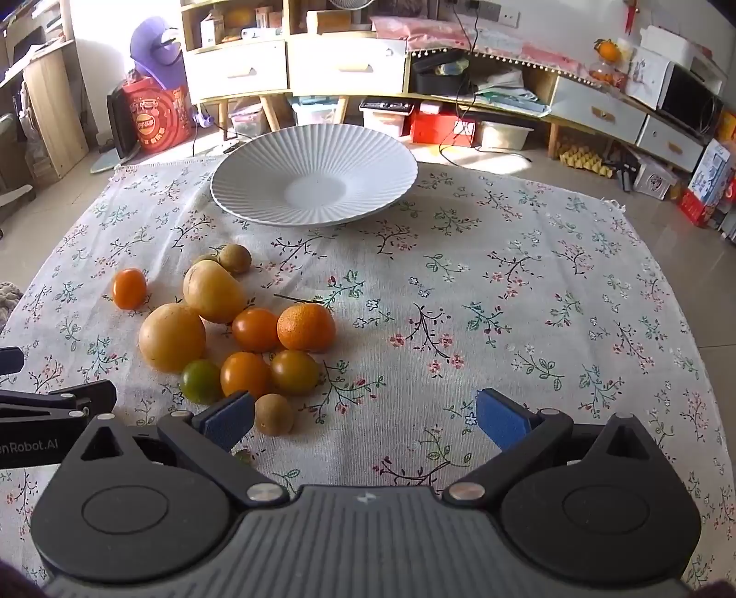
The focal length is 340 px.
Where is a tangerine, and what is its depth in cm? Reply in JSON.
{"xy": [305, 328], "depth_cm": 21.2}
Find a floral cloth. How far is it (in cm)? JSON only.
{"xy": [506, 299], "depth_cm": 26.8}
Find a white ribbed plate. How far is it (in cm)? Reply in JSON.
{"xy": [258, 183], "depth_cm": 33.2}
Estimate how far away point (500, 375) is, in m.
0.222
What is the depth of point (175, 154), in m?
1.071
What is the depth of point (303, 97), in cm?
103.3
